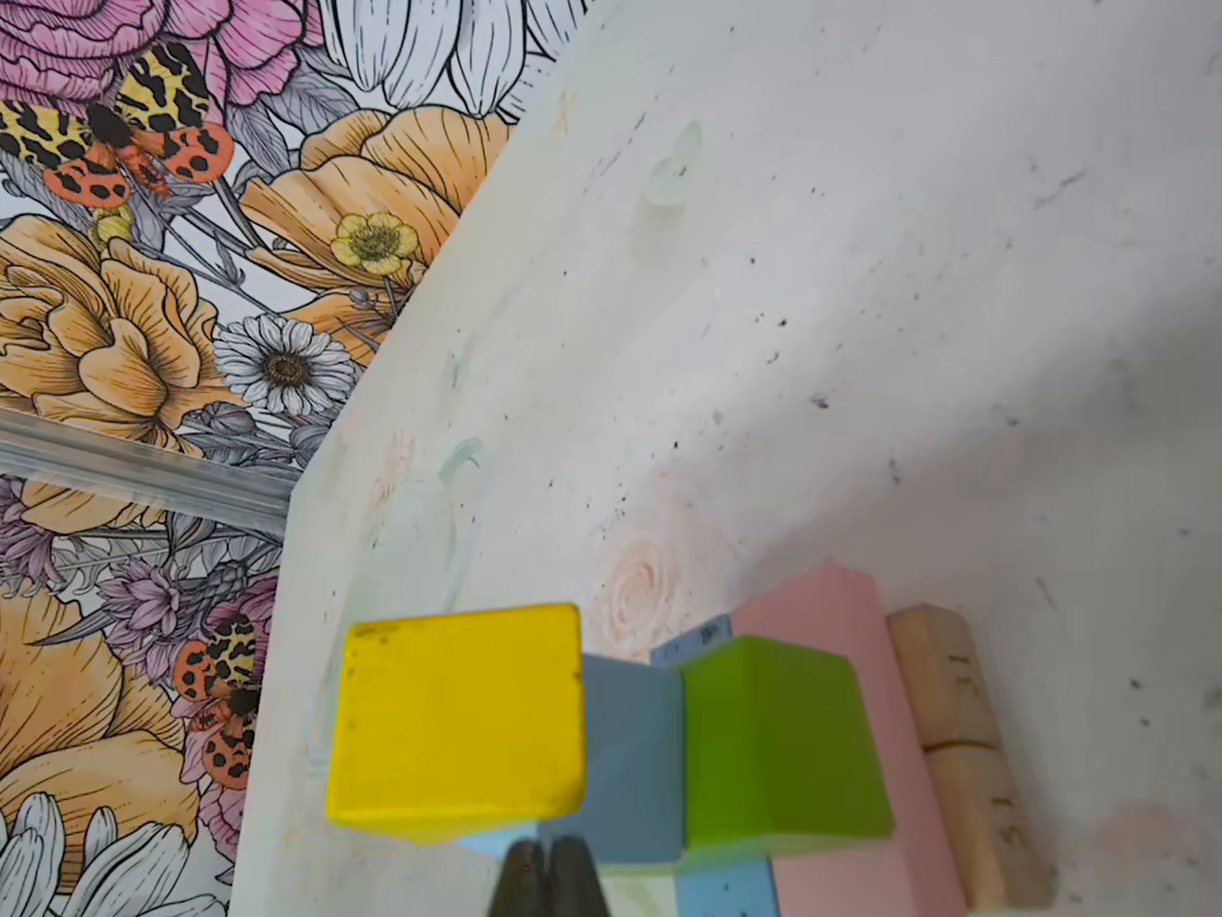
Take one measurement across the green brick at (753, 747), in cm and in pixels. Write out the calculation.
True size ~ 3.4 cm
Edges: (686, 757), (869, 730)
Size in the image = sqrt((869 - 686)**2 + (757 - 730)**2) = 185 px
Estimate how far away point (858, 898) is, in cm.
12.7
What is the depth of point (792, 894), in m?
0.14
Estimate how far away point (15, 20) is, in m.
0.42
